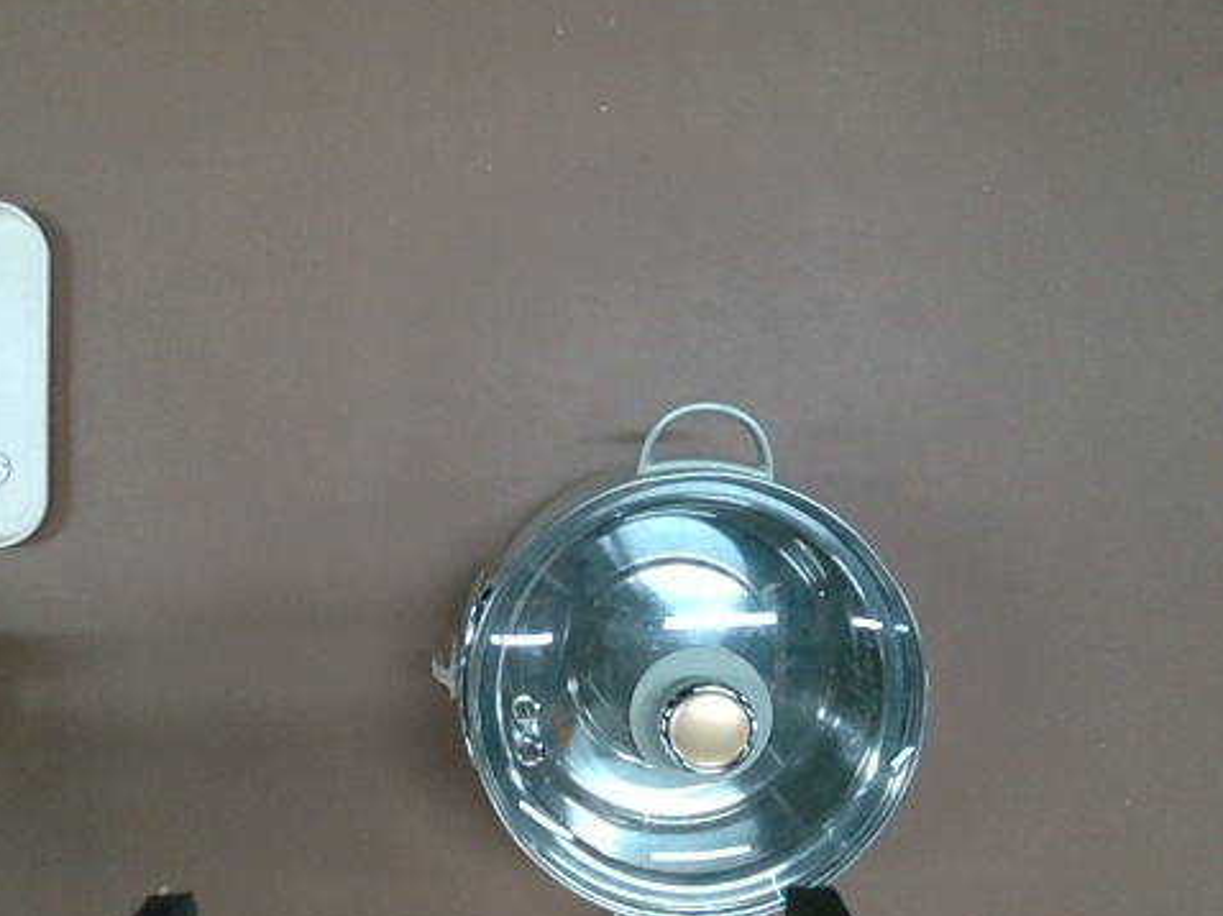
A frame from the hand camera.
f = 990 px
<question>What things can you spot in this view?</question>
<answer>There is a shiny metal pot with a clear lid, part of a white object with rounded corners at the left edge, and two dark tips at the bottom edge, all over a brown surface.</answer>
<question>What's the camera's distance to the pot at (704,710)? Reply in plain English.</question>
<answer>It's roughly 468 mm from the lens.</answer>
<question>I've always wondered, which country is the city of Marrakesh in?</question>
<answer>Marrakesh is in Morocco.</answer>
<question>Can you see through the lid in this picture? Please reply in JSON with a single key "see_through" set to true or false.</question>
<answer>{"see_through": true}</answer>
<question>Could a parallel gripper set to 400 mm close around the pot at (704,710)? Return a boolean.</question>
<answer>true</answer>
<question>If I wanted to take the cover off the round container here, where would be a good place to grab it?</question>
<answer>Grip the round knob on top of the lid and lift it gently straight up.</answer>
